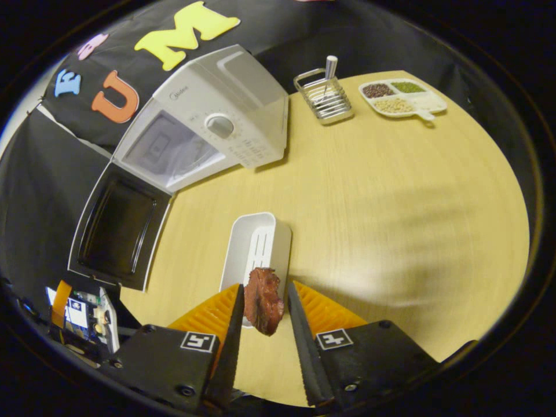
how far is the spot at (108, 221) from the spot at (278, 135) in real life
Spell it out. forty-six centimetres
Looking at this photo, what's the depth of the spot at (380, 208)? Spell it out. twenty-one centimetres
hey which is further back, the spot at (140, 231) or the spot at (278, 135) the spot at (140, 231)
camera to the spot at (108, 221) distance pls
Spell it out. thirty-one centimetres
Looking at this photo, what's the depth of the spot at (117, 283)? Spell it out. twenty-nine centimetres
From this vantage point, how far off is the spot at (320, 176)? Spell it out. twenty-eight centimetres
